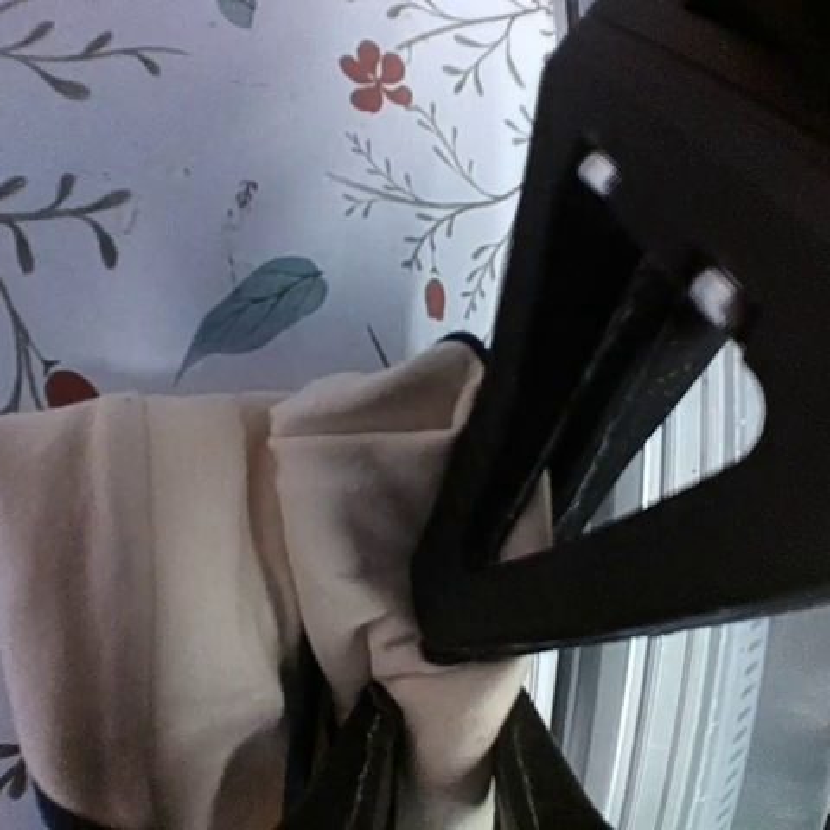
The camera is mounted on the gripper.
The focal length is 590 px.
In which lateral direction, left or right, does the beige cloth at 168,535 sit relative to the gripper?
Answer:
left
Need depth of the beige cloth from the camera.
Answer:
7.0 cm
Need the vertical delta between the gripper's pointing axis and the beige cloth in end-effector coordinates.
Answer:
4.2 cm up
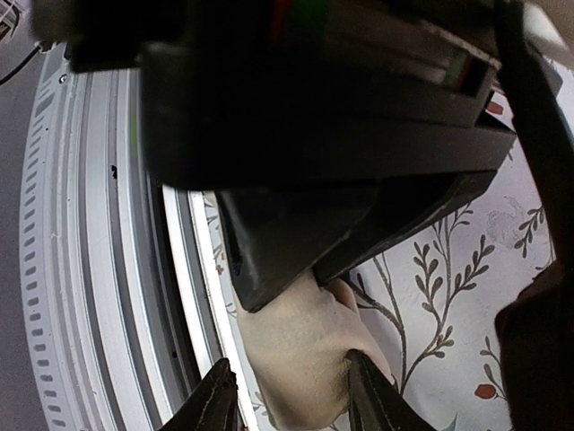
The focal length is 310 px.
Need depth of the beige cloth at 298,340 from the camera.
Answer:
8.5 cm
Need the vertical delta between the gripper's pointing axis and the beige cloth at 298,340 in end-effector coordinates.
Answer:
1.7 cm up
